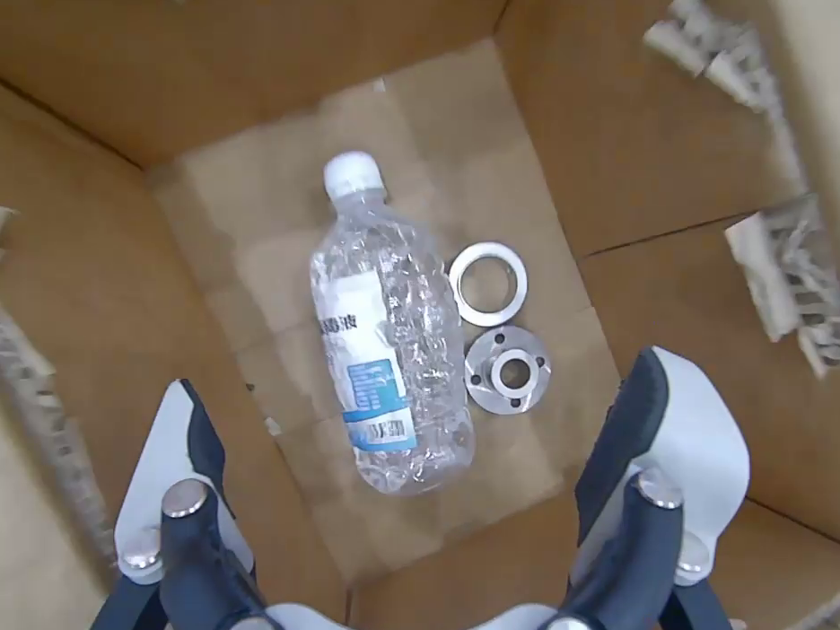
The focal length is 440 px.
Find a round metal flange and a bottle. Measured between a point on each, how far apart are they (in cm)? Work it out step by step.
Round metal flange: pixel (501, 350), depth: about 27.4 cm
Bottle: pixel (381, 291), depth: about 20.7 cm
Offset in the image plane: about 7.4 cm
Depth offset = 27.4 - 20.7 = 6.7 cm
Distance = sqrt(offset in the image plane^2 + depth offset^2) = sqrt(7.4^2 + 6.7^2) = 10.0 cm
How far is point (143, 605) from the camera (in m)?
0.076
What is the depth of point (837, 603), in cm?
15.4
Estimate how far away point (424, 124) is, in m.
0.267
